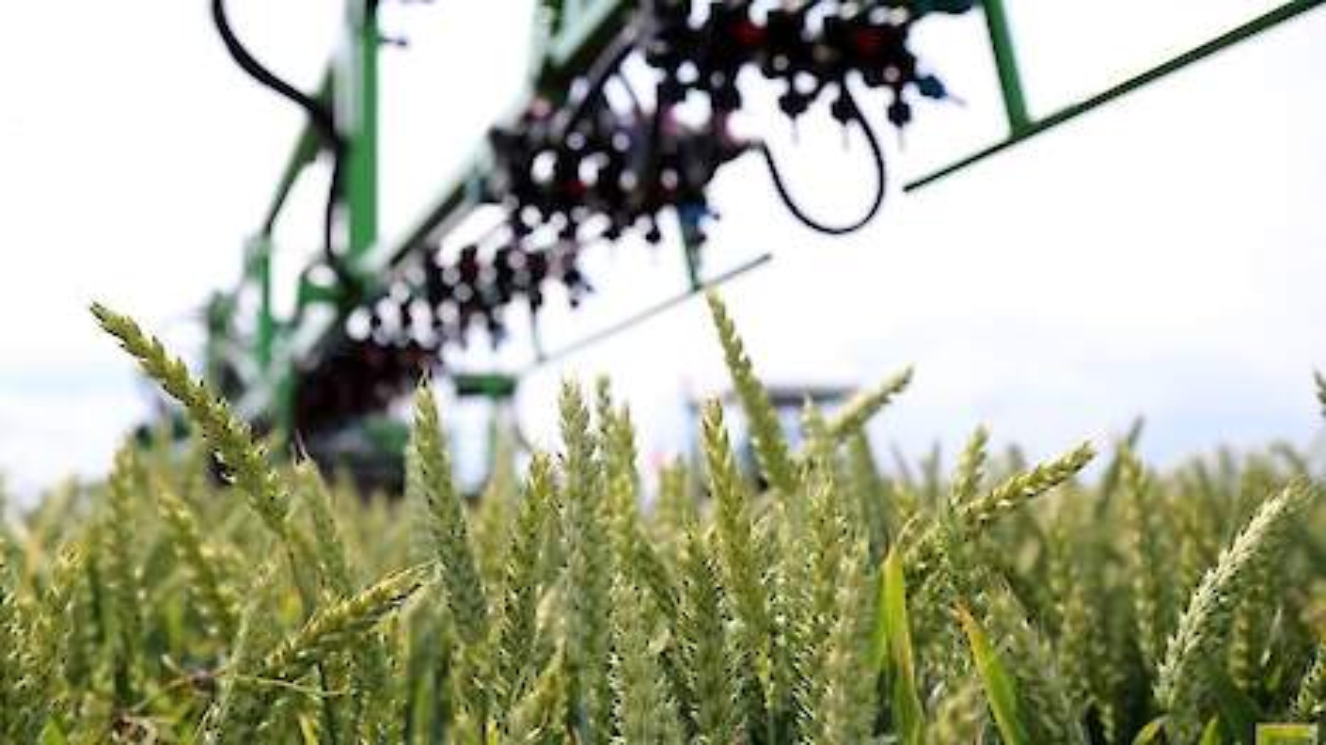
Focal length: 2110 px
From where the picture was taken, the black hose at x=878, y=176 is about 12.6 feet away.
